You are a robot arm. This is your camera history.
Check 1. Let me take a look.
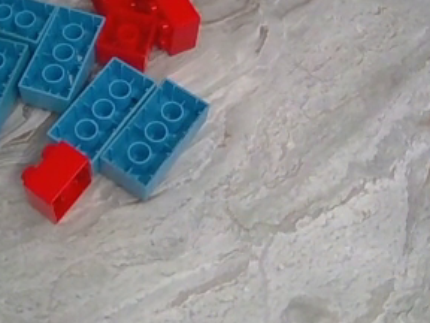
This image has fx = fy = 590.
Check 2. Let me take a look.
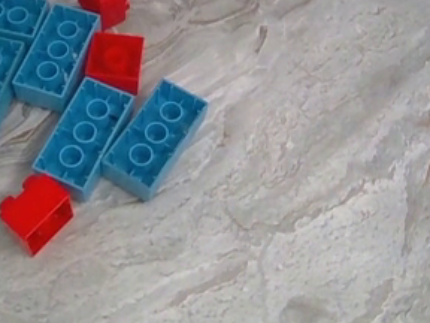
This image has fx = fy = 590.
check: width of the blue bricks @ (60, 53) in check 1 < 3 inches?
yes

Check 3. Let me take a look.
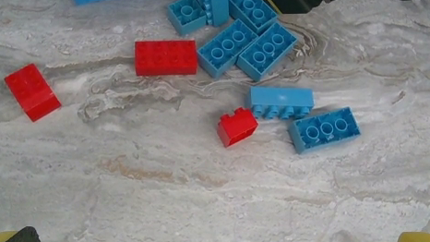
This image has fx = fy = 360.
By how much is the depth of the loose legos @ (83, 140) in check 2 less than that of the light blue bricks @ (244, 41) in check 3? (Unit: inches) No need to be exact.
3

